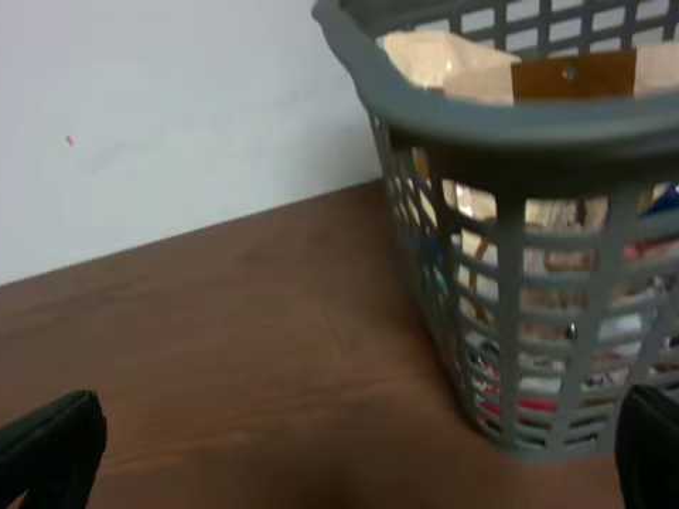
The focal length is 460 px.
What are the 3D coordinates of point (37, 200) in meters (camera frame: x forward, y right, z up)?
(0.576, -0.392, 0.071)

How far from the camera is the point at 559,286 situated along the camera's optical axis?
182 millimetres

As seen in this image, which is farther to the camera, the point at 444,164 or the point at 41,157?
the point at 41,157

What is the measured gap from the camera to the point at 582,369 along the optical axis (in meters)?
0.23

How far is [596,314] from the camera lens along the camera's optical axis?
194 mm

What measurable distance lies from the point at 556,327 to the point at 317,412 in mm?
231

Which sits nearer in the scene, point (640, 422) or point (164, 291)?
point (640, 422)

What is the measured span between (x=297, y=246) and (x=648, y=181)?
457 millimetres

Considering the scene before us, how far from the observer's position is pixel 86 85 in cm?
51.5

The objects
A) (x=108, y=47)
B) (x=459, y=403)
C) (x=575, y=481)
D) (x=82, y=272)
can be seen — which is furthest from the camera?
(x=82, y=272)

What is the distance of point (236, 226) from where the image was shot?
63.9 cm

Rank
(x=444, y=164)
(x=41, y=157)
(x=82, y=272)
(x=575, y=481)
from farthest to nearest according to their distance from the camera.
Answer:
(x=82, y=272), (x=41, y=157), (x=575, y=481), (x=444, y=164)

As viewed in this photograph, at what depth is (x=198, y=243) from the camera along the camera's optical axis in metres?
0.62

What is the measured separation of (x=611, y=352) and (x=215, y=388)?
32.5 centimetres

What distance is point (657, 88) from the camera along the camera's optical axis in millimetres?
263

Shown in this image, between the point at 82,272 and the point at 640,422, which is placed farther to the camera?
the point at 82,272

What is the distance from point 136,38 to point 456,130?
49.7 centimetres

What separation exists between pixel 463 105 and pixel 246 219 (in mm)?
536

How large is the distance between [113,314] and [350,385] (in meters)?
0.31

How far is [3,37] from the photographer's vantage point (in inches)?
18.55

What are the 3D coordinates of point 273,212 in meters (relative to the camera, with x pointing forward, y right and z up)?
(0.649, -0.094, 0.059)

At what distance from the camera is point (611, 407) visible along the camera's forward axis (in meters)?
0.26

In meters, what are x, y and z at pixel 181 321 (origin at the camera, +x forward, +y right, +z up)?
(0.504, -0.176, -0.075)
